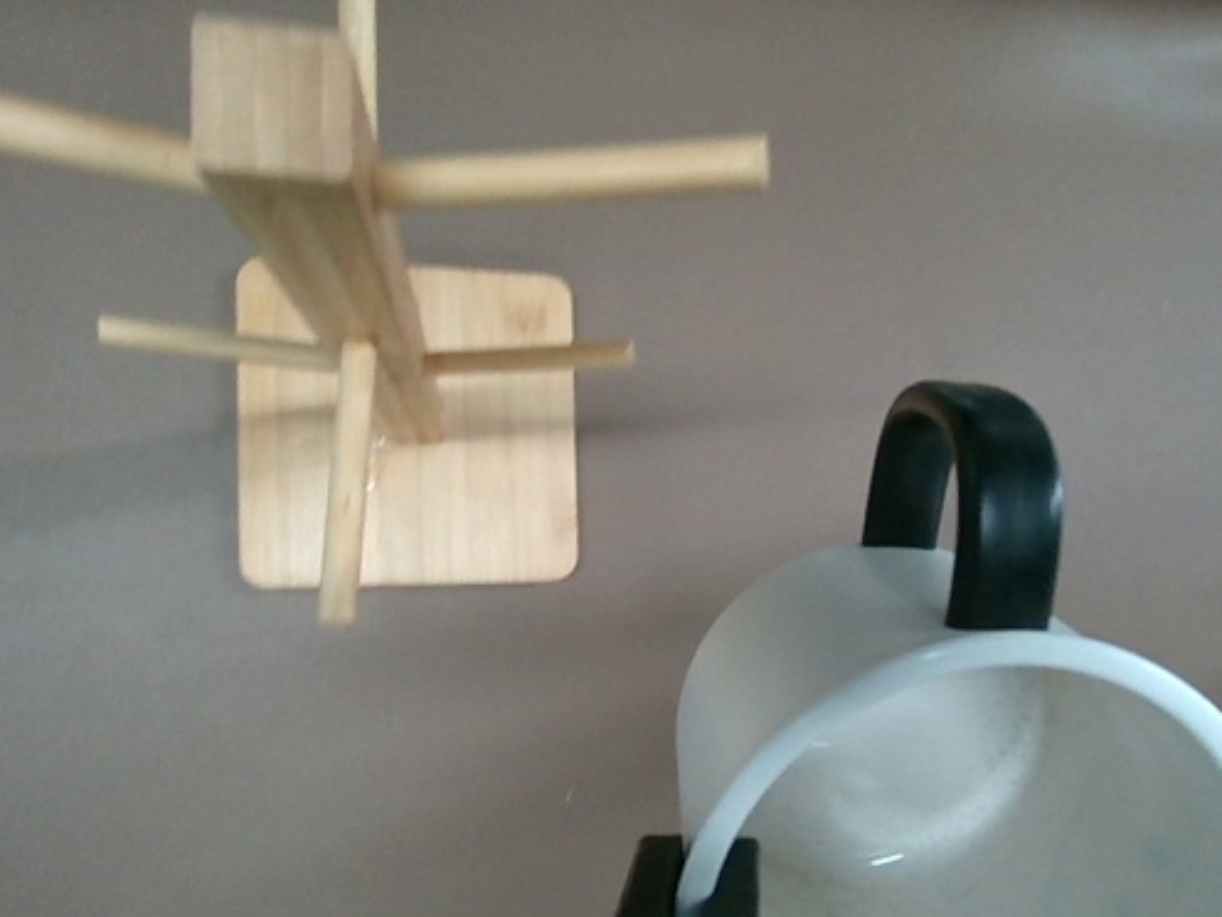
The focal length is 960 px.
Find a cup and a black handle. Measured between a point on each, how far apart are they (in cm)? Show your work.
Cup: pixel (979, 792), depth ≈ 22.5 cm
Black handle: pixel (979, 430), depth ≈ 13.8 cm
Difference across the image ≈ 7.6 cm
Depth difference = 22.5 − 13.8 = 8.7 cm
Total distance = √(difference across the image² + depth difference²) = √(7.6² + 8.7²) = 11.6 cm
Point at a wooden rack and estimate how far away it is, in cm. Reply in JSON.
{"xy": [405, 393], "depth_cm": 35.3}
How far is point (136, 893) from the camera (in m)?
0.44
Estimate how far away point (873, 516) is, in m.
0.20
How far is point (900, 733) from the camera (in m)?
0.22
